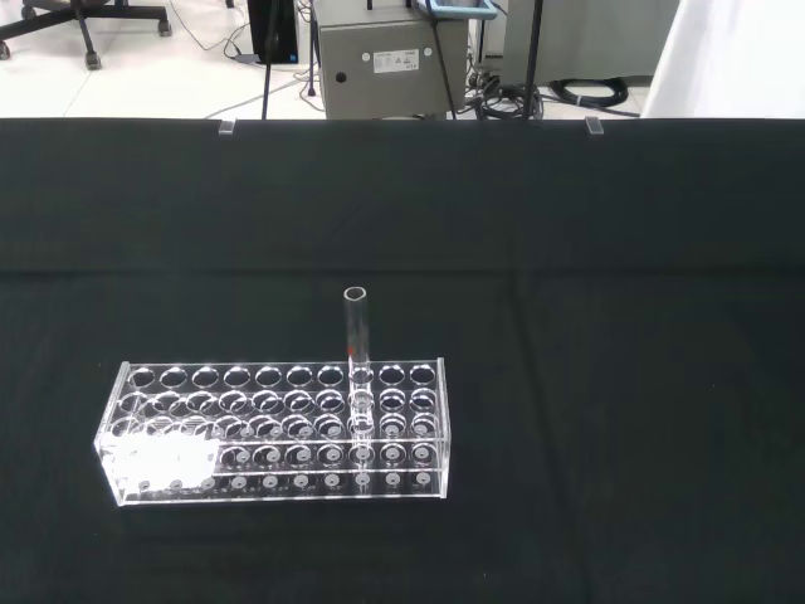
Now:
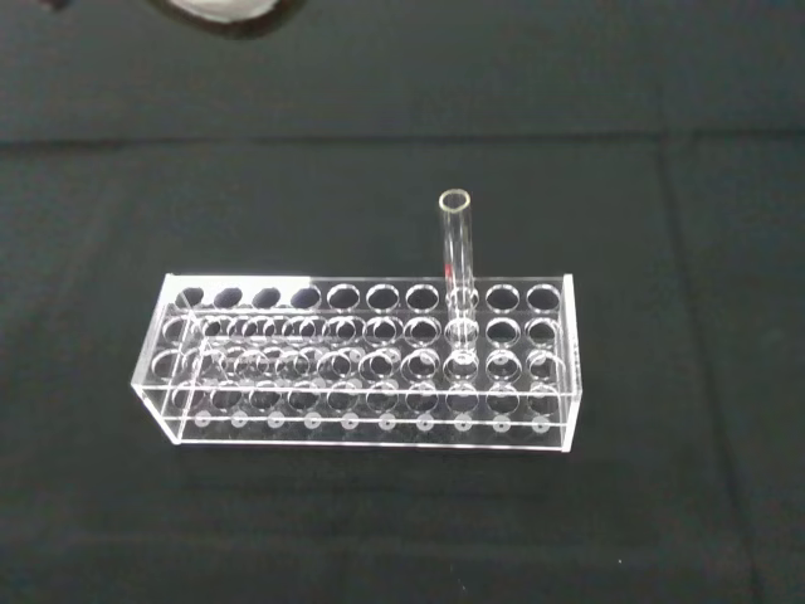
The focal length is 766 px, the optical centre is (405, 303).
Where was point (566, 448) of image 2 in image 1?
[443, 495]
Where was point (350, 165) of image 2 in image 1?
[268, 291]
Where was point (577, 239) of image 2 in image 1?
[451, 345]
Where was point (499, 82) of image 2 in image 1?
[388, 232]
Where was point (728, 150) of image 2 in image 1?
[561, 283]
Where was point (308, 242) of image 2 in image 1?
[234, 348]
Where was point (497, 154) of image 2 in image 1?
[387, 283]
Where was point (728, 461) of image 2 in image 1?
[566, 501]
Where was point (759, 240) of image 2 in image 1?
[584, 346]
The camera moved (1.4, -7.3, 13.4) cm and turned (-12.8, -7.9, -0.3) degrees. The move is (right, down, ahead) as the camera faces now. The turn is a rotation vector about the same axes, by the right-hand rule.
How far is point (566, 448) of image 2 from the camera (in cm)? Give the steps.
In image 1: (443, 495)
Lens distortion: small
With the camera's turn undone = (443, 495) rotated by (12.8, 7.9, 0.3) degrees = (547, 322)
Parallax in y = 322 - 448 = -126 px
Pixels from centre = 322 - 303 = 19 px
Depth = (focal length × move down - pixels from centre × move ahead) / parallax = (766 × (-7.3) - 19 × 13.4) / (-126) = (-5591.8 - 254.6) / (-126) = -5846.4 / (-126) = 46.4 cm
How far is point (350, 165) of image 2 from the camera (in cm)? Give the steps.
In image 1: (268, 291)
Lens distortion: small
With the camera's turn undone = (268, 291) rotated by (12.8, 7.9, 0.3) degrees = (374, 117)
Parallax in y = 117 - 165 = -48 px
Pixels from centre = 117 - 303 = -186 px
Depth = (focal length × move down - pixels from centre × move ahead) / parallax = (766 × (-7.3) - (-186) × 13.4) / (-48) = (-5591.8 - (-2492.4)) / (-48) = -3099.4 / (-48) = 64.6 cm
